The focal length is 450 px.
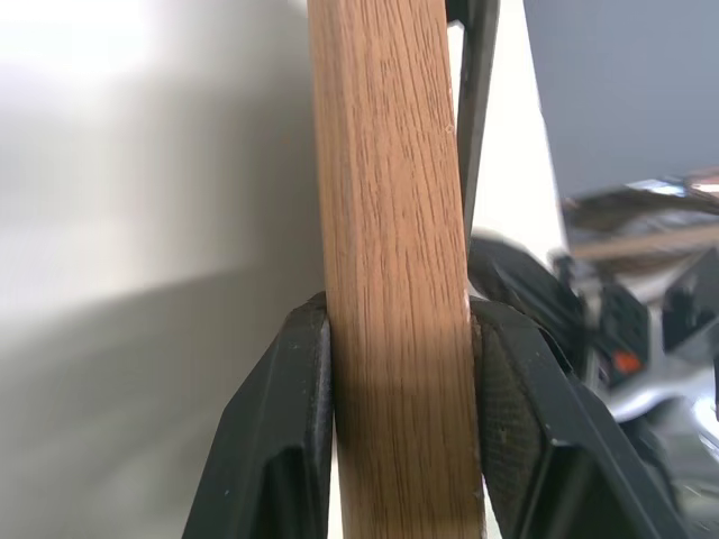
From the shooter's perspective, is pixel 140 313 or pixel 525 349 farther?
pixel 140 313

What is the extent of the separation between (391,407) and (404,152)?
45 millimetres

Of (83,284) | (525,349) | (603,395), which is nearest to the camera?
(525,349)

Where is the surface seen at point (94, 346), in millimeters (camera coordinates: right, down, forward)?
(-60, 17, 100)

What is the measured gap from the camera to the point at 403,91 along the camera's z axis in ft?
0.271

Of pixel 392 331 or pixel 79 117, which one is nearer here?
pixel 392 331

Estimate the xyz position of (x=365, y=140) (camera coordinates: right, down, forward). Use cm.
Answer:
(0.1, -2.4, 8.0)

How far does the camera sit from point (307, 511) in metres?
0.062

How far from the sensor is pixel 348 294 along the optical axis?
7.7 centimetres

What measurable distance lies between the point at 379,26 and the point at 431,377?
0.067m

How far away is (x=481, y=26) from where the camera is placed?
12.6 centimetres

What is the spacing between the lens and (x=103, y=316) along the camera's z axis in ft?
0.335

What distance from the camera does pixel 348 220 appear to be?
7.8 cm

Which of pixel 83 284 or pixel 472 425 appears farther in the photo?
pixel 83 284

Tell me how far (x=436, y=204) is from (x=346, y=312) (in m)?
0.025

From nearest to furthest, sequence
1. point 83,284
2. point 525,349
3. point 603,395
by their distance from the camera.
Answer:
point 525,349 → point 83,284 → point 603,395

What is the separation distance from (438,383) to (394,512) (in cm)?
2.3

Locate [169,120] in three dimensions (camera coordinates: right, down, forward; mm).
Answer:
(-54, -43, 125)

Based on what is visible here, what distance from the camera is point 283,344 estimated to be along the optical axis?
0.073 metres

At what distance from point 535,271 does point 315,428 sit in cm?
15.2

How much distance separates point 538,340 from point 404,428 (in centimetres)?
2.6

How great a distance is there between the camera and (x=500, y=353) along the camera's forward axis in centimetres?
7.0

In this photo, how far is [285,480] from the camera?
0.193 feet
